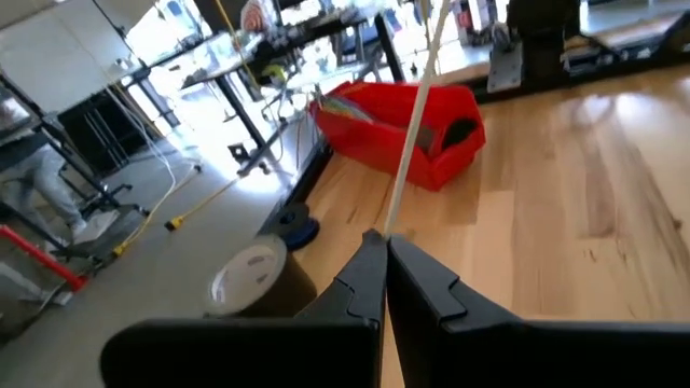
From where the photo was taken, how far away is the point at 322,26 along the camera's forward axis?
199.4 cm

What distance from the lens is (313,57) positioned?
333.0cm

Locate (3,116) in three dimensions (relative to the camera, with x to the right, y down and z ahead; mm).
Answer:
(-2547, -596, 2553)

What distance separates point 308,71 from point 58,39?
2.466 meters

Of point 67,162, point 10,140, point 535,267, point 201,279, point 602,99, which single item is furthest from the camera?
point 67,162

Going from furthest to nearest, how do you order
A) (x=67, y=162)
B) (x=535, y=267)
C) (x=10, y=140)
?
(x=67, y=162) → (x=10, y=140) → (x=535, y=267)

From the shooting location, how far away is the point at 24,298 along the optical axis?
8.649ft

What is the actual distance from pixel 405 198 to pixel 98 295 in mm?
2769

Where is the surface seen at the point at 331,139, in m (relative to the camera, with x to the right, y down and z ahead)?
(-0.030, -0.104, 0.626)

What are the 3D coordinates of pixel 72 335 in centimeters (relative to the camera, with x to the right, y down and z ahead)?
(-171.9, 86.2, 214.8)

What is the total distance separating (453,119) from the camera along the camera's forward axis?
450 millimetres

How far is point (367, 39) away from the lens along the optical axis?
286.8 cm

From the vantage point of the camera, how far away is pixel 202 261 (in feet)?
7.402

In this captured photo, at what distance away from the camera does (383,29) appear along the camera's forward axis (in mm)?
2145

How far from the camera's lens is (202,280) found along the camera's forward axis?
2089 mm

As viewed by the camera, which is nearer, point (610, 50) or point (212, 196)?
point (610, 50)

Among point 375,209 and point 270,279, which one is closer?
point 270,279

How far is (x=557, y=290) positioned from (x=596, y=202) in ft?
0.373

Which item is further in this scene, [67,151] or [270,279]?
[67,151]

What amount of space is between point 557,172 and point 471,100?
0.433ft

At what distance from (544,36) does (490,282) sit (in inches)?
15.61

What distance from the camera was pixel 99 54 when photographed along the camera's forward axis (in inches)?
141.77

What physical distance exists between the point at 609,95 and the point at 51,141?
3538mm
